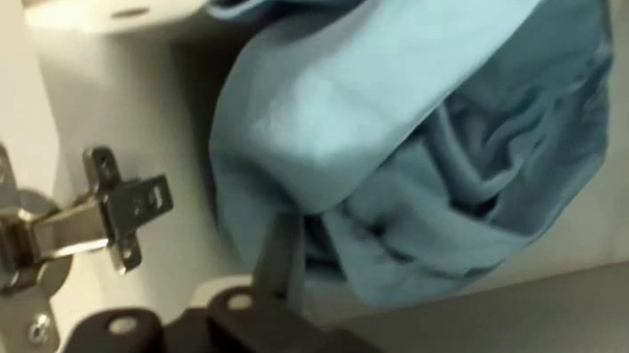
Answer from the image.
Prompt: From where the camera is, is the spot at (96, 128) the more distant one compared to the metal hinge at (53, 231)?
Response: yep

Prompt: Determine whether the spot at (23, 118) is located at a distance greater than 10 cm from the camera.
Response: yep

Prompt: At what distance from the camera does the spot at (10, 94) appear? Answer in cm.
Response: around 20.5 cm

Prompt: So how far is the metal hinge at (53, 231) from the spot at (563, 309)? Answer in cm.
Response: around 33.6 cm

Prompt: How far away does the spot at (563, 309) sit from the point where this was shot? Answer in cm.
Response: around 42.7 cm

